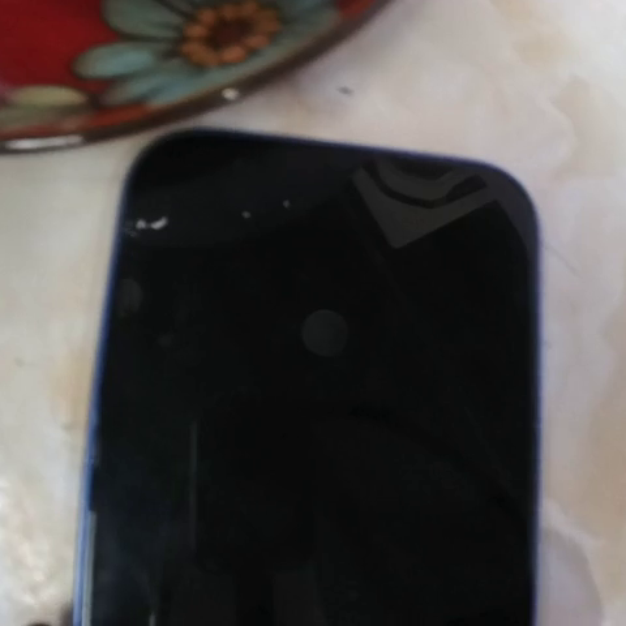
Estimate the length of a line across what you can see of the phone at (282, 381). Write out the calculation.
Physical size ≈ 7.3 cm
Opposite edges: (96, 376), (537, 388)
Size in the image = sqrt((537 - 96)^2 + (388 - 376)^2) = 441 px
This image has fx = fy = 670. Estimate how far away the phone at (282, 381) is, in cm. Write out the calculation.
Depth = focal length * physical size / size in the image = 670 * 7.3 / 441 = 11.1 cm
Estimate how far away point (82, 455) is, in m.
0.100
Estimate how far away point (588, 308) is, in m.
0.118
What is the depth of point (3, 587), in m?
0.095
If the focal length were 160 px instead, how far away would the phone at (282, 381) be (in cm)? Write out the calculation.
Depth = focal length * physical size / size in the image = 160 * 7.3 / 441 = 2.6 cm
